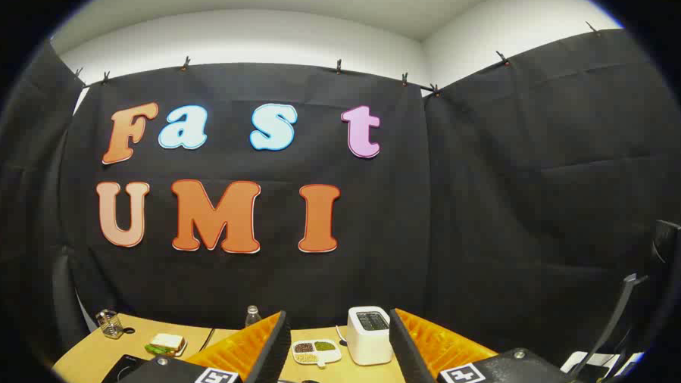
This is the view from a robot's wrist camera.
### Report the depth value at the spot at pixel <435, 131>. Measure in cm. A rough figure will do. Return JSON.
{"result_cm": 115}

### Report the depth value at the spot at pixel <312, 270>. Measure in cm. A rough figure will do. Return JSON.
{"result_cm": 89}

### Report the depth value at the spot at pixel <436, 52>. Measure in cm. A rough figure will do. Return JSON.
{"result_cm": 159}

